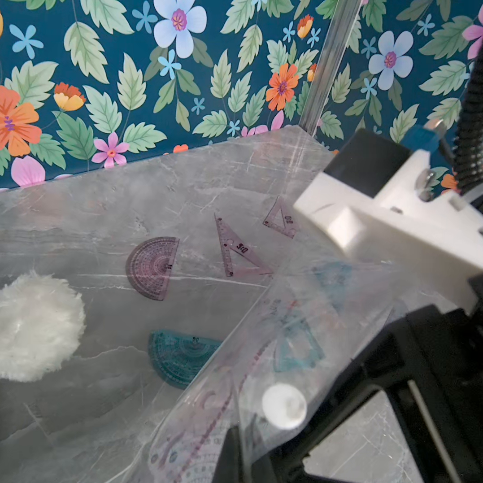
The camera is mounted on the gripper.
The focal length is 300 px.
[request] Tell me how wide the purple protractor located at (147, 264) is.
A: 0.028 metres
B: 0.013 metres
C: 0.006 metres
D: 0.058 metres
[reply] D
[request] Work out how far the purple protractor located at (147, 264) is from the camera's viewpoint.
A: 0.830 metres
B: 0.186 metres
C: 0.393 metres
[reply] C
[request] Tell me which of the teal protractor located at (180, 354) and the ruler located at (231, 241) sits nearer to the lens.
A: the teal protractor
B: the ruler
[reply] A
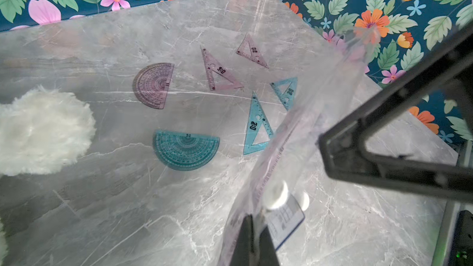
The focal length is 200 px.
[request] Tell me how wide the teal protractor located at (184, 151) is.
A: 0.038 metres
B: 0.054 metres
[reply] B
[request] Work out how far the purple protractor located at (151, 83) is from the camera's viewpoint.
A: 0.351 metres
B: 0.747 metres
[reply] A
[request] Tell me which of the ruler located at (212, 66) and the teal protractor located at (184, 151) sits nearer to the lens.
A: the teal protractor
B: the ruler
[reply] A
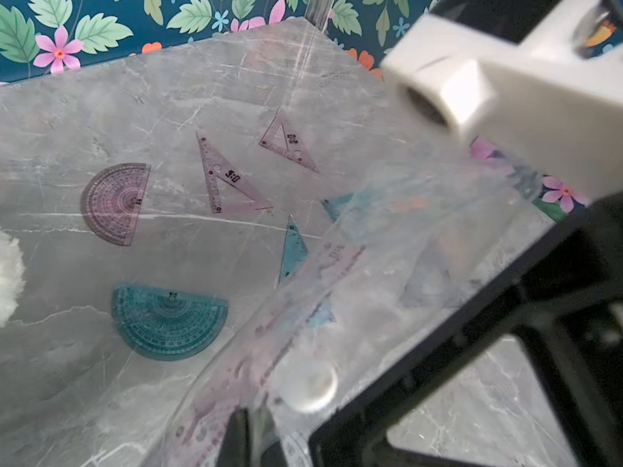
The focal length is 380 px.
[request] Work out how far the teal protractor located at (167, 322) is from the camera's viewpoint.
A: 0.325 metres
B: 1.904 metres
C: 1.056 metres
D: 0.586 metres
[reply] A
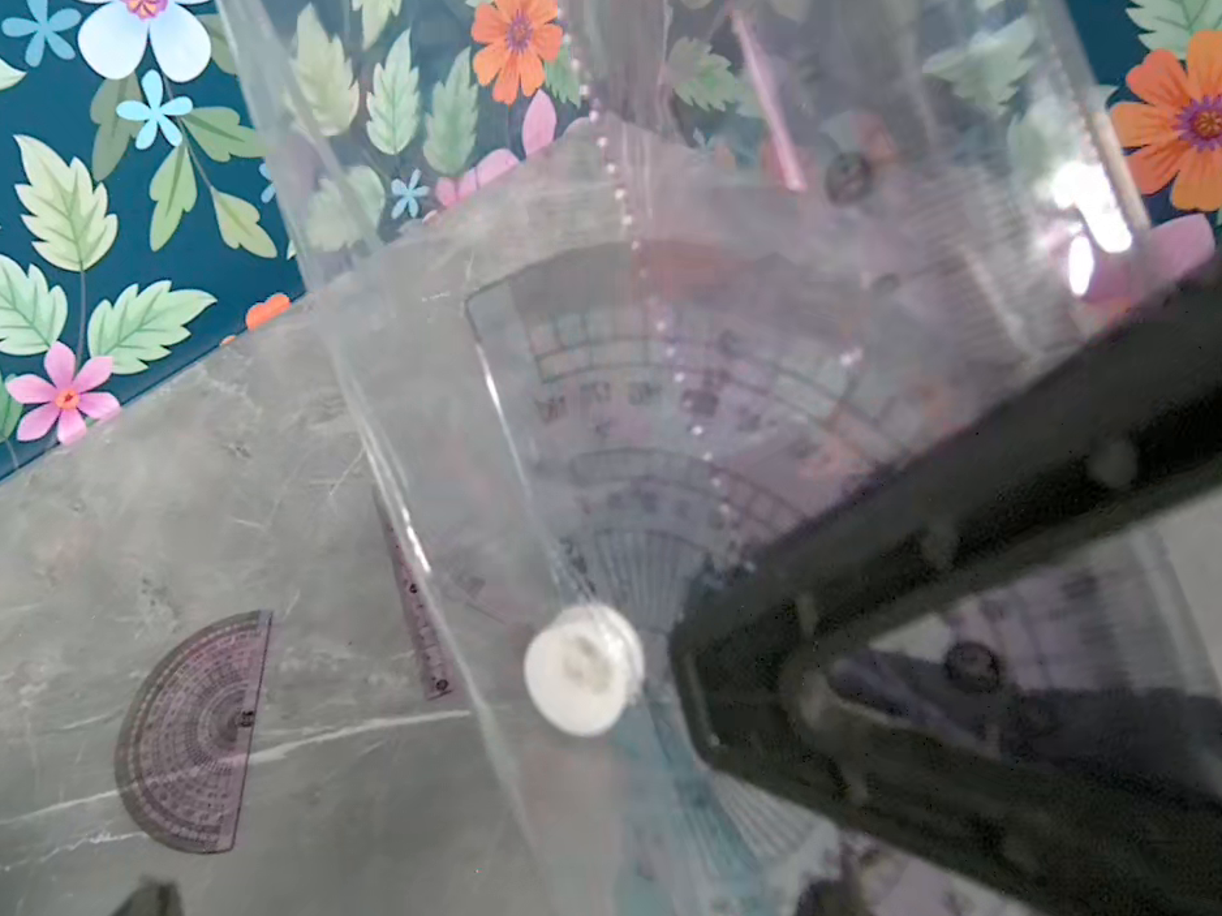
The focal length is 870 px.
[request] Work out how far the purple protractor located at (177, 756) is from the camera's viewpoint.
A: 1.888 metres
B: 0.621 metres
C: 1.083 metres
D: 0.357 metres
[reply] D
